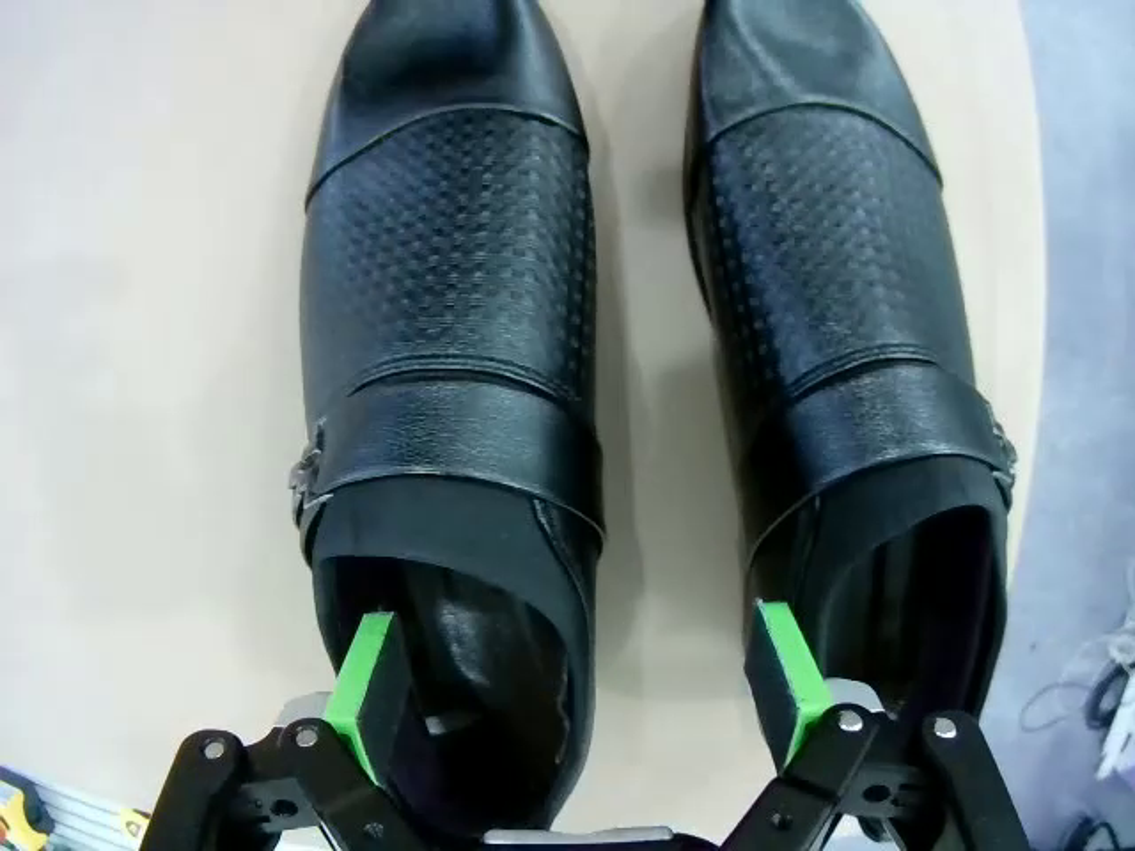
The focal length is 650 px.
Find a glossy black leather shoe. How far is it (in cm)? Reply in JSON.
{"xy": [447, 477], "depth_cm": 12.6}
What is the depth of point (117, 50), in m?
0.179
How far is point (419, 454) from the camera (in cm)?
12.7
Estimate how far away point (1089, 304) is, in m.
1.088
